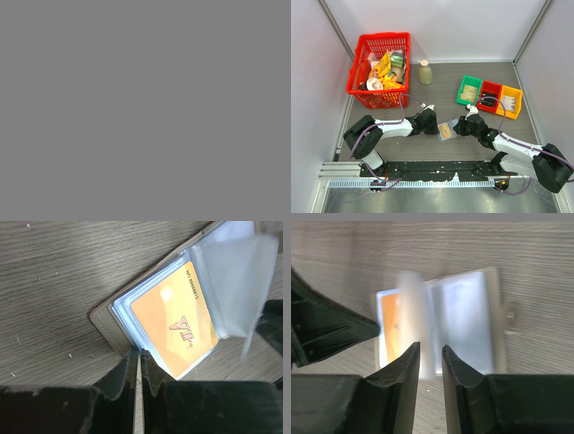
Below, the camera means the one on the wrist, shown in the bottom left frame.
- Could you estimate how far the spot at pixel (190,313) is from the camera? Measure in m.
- Roughly 0.158 m.
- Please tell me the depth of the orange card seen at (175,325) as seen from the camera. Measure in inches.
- Roughly 6.1 in.
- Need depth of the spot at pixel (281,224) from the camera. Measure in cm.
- Roughly 18.6 cm.
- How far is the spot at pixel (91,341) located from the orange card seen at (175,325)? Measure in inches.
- Roughly 2.5 in.
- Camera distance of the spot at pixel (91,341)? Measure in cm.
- Roughly 13.7 cm.
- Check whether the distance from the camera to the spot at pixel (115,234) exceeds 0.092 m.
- Yes.
